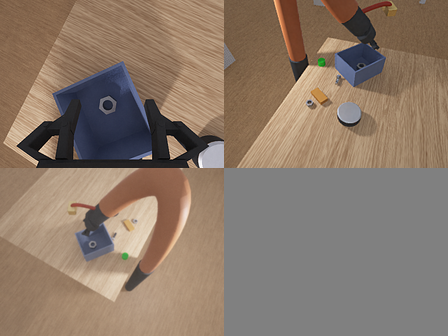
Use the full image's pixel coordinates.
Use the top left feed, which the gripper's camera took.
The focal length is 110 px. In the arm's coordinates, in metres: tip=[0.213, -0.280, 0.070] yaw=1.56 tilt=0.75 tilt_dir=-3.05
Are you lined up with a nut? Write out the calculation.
Nut: at (104, 108)
Going straight down, the gripper lands at: (118, 92)
Offset right in the picture ~ -0.032 m
Offset up in the picture ~ -0.038 m
Picture right, in the arm's axes = (cos(yaw), sin(yaw)) = (cos(1.56), sin(1.56)) = (0.011, 1.000)
Picture up, in the arm's axes = (-sin(yaw), cos(yaw)) = (-1.000, 0.011)
Move = offset right * picture right + offset up * picture up = -0.032 * (0.011, 1.000) + (-0.038) * (-1.000, 0.011) = (0.038, -0.032) m
Target = tip + move = (0.213, -0.280) + (0.038, -0.032) = (0.251, -0.312) m
Length of the move = sqrt(0.038**2 + (-0.032)**2) = 0.050 m
Lined up (within 0.02 m)? 0.050 >= 0.02, so no
